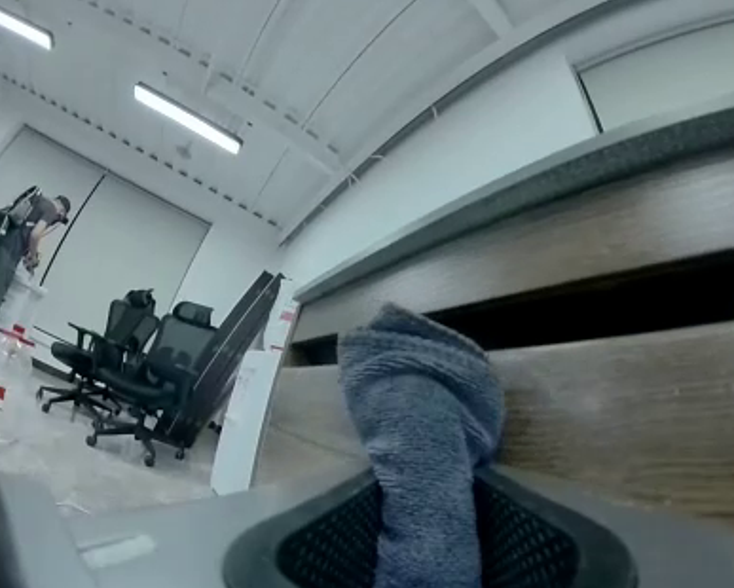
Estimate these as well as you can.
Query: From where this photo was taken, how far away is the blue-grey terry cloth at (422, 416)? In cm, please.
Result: 8.1 cm
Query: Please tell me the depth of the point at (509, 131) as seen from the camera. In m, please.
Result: 1.101 m
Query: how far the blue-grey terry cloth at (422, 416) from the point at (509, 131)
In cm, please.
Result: 141.8 cm
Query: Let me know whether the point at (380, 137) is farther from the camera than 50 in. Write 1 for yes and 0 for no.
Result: 1
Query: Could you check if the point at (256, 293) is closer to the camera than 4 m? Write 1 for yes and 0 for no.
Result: 1
